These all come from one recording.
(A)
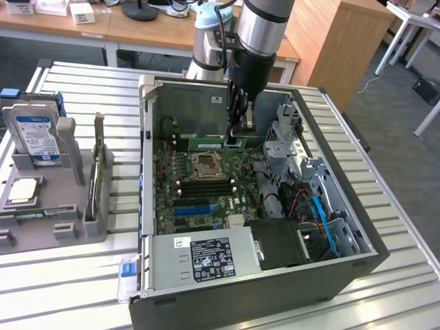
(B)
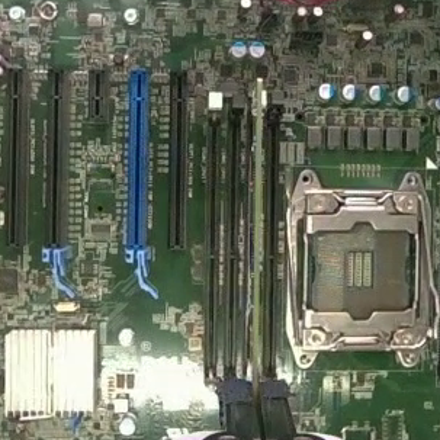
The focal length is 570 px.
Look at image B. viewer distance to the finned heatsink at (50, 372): 11.3 inches
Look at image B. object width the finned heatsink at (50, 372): 1.8 inches
